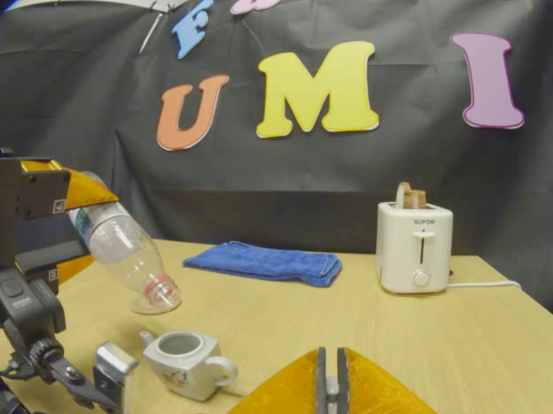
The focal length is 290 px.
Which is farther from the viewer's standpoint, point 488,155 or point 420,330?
point 488,155

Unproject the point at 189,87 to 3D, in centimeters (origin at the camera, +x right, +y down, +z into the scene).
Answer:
(-35.9, -52.3, 97.4)

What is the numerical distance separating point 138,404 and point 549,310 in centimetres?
86.5

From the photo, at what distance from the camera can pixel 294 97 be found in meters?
0.763

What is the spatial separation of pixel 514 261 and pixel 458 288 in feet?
0.802

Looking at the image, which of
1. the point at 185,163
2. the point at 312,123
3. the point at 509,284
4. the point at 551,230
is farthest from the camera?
the point at 185,163

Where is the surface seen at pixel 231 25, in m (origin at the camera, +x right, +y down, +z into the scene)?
(-0.229, -0.815, 0.895)

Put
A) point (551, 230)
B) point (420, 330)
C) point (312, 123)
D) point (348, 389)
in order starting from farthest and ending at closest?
point (312, 123)
point (551, 230)
point (420, 330)
point (348, 389)

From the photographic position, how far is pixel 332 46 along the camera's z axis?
2.271 feet

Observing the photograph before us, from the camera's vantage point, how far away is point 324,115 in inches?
28.43

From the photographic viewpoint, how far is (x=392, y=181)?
642 mm

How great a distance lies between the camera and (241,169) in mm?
847

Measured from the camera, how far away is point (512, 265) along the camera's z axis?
494mm

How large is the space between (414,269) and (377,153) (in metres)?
0.355

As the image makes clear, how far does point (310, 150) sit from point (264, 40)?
1.649 feet

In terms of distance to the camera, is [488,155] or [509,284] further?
[488,155]

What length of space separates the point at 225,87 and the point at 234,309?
811 mm

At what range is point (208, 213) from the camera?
0.913 meters

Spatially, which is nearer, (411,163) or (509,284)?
(509,284)

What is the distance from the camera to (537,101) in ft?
1.311

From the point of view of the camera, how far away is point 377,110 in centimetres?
64.2

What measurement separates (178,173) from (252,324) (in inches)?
29.19

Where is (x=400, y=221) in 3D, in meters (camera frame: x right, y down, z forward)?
(0.202, 0.025, 0.428)
